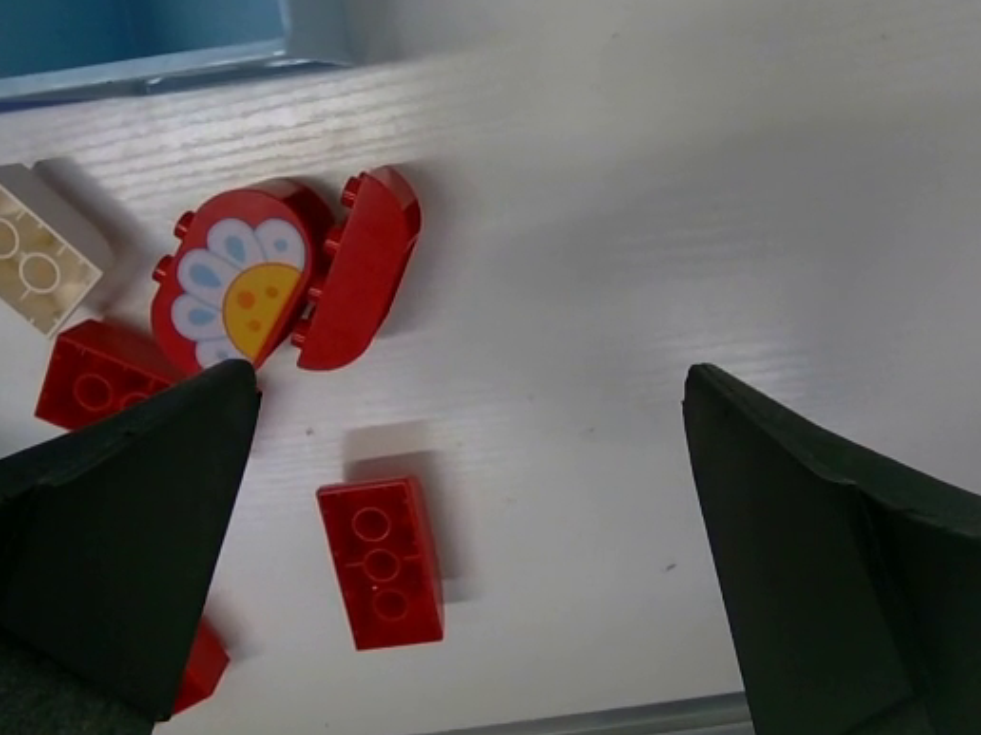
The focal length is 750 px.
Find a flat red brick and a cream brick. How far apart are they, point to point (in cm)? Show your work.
Flat red brick: at (381, 561), depth ≈ 25.6 cm
Cream brick: at (21, 245), depth ≈ 23.1 cm
Gap across the image ≈ 15.3 cm
Depth gap = 25.6 − 23.1 = 2.5 cm
Total distance = √(gap across the image² + depth gap²) = √(15.3² + 2.5²) = 15.5 cm
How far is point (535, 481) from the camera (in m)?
0.268
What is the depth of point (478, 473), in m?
0.268
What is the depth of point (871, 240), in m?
0.243
